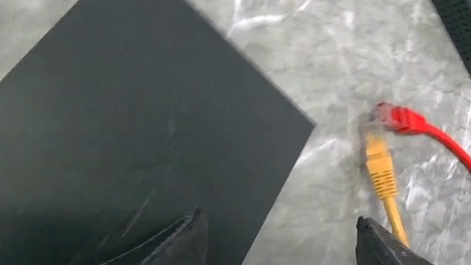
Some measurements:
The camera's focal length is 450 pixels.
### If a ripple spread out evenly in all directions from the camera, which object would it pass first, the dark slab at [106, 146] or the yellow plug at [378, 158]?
the dark slab

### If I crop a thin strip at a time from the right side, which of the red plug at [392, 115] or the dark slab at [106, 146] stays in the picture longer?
the dark slab

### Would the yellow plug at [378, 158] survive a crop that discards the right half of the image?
no

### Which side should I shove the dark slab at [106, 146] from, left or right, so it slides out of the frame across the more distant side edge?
left

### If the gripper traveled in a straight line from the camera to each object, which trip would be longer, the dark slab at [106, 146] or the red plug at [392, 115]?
the red plug

